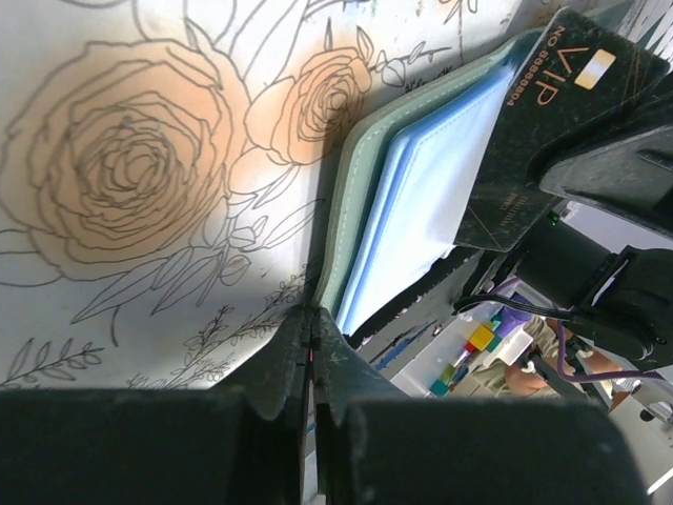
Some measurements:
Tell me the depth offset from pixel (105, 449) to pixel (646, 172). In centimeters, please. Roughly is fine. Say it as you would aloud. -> fourteen centimetres
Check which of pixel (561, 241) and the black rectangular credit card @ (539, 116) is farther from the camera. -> pixel (561, 241)
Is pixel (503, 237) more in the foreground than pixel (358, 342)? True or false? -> true
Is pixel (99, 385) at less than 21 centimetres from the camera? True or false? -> true
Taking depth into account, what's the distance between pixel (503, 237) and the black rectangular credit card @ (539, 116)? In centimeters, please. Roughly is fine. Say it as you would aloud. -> six centimetres
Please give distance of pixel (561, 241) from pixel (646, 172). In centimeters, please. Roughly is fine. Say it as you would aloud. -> twenty-two centimetres
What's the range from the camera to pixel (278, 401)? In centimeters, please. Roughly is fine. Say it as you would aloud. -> seven centimetres
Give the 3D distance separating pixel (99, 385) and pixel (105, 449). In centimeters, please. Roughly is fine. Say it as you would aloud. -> seven centimetres
